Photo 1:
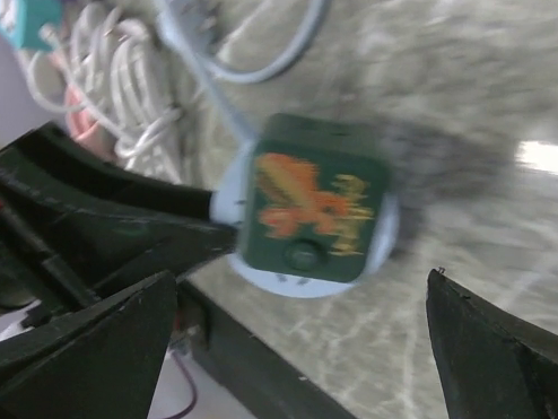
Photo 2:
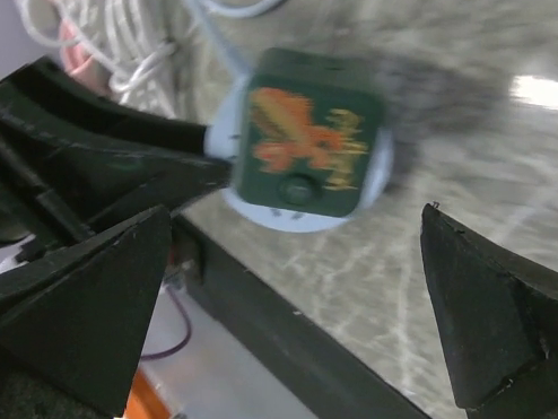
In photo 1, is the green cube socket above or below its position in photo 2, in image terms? below
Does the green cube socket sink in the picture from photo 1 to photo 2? no
